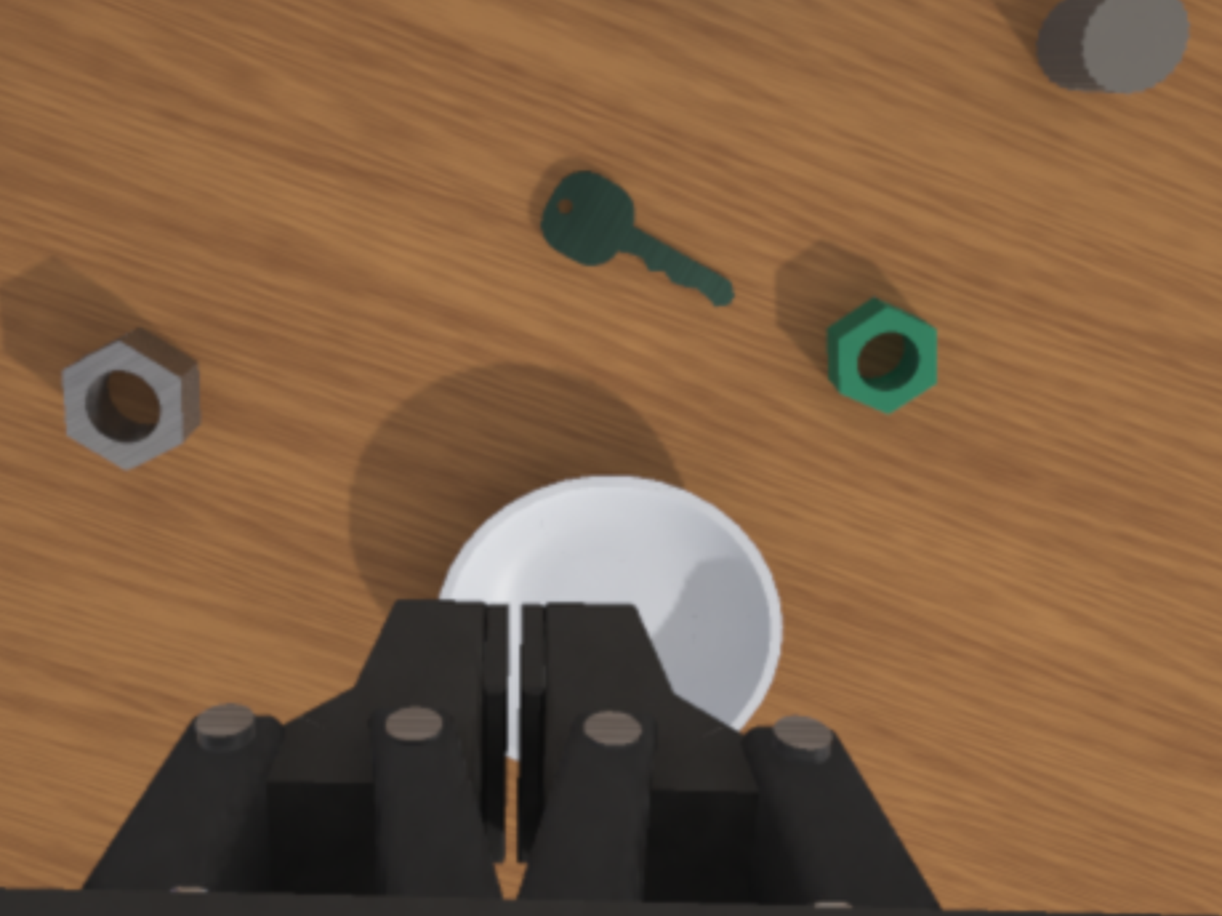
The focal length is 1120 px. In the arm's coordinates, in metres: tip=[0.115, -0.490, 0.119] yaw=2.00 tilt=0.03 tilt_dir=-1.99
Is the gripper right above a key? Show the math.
Key: pixel (616, 232)
Going straight down, the gripper lands at: (535, 298)
Offset right in the image ≈ 0.021 m
Offset up in the image ≈ 0.019 m
Image right, in the arm's axes = (cos(yaw), sin(yaw)) = (cos(2.00), sin(2.00)) = (-0.416, 0.909)
Image up, in the arm's axes = (-sin(yaw), cos(yaw)) = (-0.909, -0.416)
Move = offset right × image right + offset up × image up = 0.021 × (-0.416, 0.909) + 0.019 × (-0.909, -0.416) = (-0.026, 0.011) m
New position = tip + move = (0.115, -0.490) + (-0.026, 0.011) = (0.089, -0.479) m
Length of the move = √((-0.026)² + 0.011²) = 0.028 m
Lined up (within 0.02 m)? 0.028 ≥ 0.02, so no
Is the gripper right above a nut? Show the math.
Nut: pixel (895, 382)
Going straight down, the gripper lands at: (535, 298)
Offset right in the image ≈ 0.098 m
Offset up in the image ≈ -0.019 m
Image right, in the arm's axes = (cos(yaw), sin(yaw)) = (cos(2.00), sin(2.00)) = (-0.416, 0.909)
Image up, in the arm's axes = (-sin(yaw), cos(yaw)) = (-0.909, -0.416)
Move = offset right × image right + offset up × image up = 0.098 × (-0.416, 0.909) + (-0.019) × (-0.909, -0.416) = (-0.023, 0.097) m
New position = tip + move = (0.115, -0.490) + (-0.023, 0.097) = (0.092, -0.393) m
Length of the move = √((-0.023)² + 0.097²) = 0.100 m
Lined up (within 0.02 m)? 0.100 ≥ 0.02, so no
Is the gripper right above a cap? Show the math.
Cap: pixel (1114, 38)
Going straight down, the gripper lands at: (535, 298)
Offset right in the image ≈ 0.132 m
Offset up in the image ≈ 0.069 m
Image right, in the arm's axes = (cos(yaw), sin(yaw)) = (cos(2.00), sin(2.00)) = (-0.416, 0.909)
Image up, in the arm's axes = (-sin(yaw), cos(yaw)) = (-0.909, -0.416)
Move = offset right × image right + offset up × image up = 0.132 × (-0.416, 0.909) + 0.069 × (-0.909, -0.416) = (-0.118, 0.091) m
New position = tip + move = (0.115, -0.490) + (-0.118, 0.091) = (-0.003, -0.399) m
Length of the move = √((-0.118)² + 0.091²) = 0.149 m
Lined up (within 0.02 m)? 0.149 ≥ 0.02, so no
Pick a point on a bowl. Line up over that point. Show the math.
Bowl: pixel (648, 565)
Going straight down, the gripper lands at: (535, 298)
Offset right in the image ≈ 0.035 m
Offset up in the image ≈ -0.078 m
Image right, in the arm's axes = (cos(yaw), sin(yaw)) = (cos(2.00), sin(2.00)) = (-0.416, 0.909)
Image up, in the arm's axes = (-sin(yaw), cos(yaw)) = (-0.909, -0.416)
Move = offset right × image right + offset up × image up = 0.035 × (-0.416, 0.909) + (-0.078) × (-0.909, -0.416) = (0.056, 0.064) m
New position = tip + move = (0.115, -0.490) + (0.056, 0.064) = (0.171, -0.426) m
Length of the move = √(0.056² + 0.064²) = 0.085 m
Lined up before the move (within 0.02 m)? 0.085 ≥ 0.02, so no
